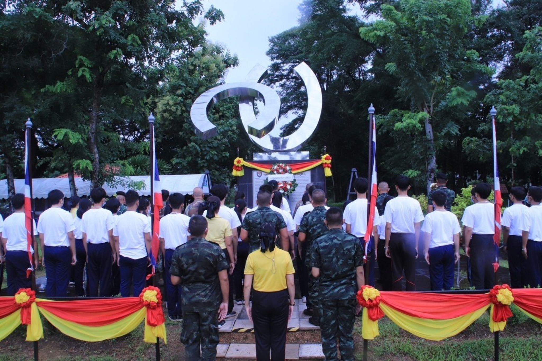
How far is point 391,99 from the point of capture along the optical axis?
22.5 m

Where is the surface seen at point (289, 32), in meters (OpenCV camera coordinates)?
(1.55, -12.18, 30.66)

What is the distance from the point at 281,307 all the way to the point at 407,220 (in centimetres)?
248

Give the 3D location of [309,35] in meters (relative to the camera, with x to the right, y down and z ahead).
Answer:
(2.45, -9.16, 23.58)

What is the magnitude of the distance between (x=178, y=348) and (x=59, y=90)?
32.7 ft

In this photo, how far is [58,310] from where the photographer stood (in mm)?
4344

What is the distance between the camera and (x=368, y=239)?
4094mm

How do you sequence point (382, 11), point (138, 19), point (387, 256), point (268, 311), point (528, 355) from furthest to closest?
point (382, 11), point (138, 19), point (387, 256), point (528, 355), point (268, 311)

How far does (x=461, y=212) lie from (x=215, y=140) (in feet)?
46.4

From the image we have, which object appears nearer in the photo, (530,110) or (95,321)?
(95,321)

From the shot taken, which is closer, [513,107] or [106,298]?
[106,298]

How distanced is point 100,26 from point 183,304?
33.1ft

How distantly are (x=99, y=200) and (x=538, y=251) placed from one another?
20.8ft

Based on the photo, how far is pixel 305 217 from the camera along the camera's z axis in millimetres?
4812

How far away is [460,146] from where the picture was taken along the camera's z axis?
2495 cm

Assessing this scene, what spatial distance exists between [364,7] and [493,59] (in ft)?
25.8

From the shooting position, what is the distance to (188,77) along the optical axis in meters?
19.7

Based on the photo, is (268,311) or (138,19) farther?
(138,19)

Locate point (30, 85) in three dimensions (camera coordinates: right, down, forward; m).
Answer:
(-7.80, -3.09, 12.14)

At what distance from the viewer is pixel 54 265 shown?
17.6 ft

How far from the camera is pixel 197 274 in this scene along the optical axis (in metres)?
3.48

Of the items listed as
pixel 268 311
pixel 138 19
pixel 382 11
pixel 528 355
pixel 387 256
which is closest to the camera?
pixel 268 311

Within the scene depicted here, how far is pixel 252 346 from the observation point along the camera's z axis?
4371mm
